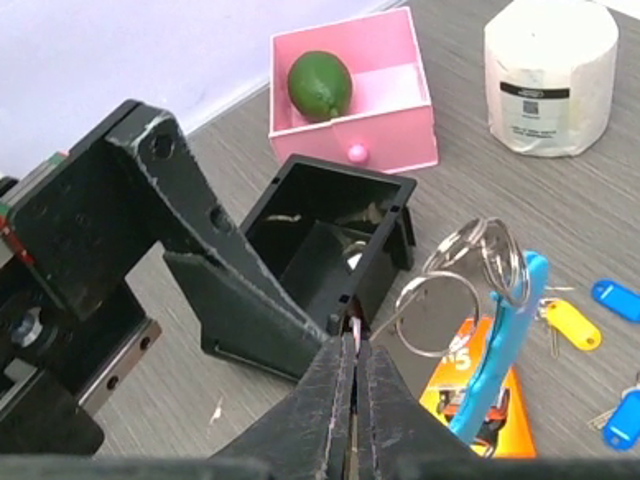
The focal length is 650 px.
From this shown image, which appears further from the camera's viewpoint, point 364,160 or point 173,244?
point 364,160

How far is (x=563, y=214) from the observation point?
552mm

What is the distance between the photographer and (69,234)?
0.204m

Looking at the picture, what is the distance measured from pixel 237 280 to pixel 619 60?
591 mm

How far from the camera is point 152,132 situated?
20.6cm

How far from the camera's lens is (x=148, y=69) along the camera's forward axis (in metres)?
0.755

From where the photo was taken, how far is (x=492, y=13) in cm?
76.3

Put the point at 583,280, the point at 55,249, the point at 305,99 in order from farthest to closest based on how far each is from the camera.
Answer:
the point at 305,99 > the point at 583,280 > the point at 55,249

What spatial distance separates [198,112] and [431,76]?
0.295 meters

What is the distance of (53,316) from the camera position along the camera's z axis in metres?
0.222

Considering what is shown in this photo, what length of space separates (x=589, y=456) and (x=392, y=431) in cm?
40.9

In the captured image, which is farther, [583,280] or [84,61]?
[84,61]

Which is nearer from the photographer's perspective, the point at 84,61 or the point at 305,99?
the point at 305,99

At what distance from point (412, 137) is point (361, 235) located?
0.103m

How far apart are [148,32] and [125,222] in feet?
1.860

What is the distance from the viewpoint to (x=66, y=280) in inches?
8.15

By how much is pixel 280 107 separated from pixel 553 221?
285 millimetres

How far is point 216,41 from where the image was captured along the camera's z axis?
0.786m

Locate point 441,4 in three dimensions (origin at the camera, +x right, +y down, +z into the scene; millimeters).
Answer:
(151, -289, 799)

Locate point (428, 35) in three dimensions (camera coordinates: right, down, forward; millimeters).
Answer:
(129, -240, 763)

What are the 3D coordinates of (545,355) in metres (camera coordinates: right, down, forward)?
(0.171, 0.088, 0.471)

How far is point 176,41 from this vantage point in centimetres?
75.7

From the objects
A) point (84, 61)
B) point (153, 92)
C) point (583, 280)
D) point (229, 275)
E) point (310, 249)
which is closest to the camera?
point (229, 275)
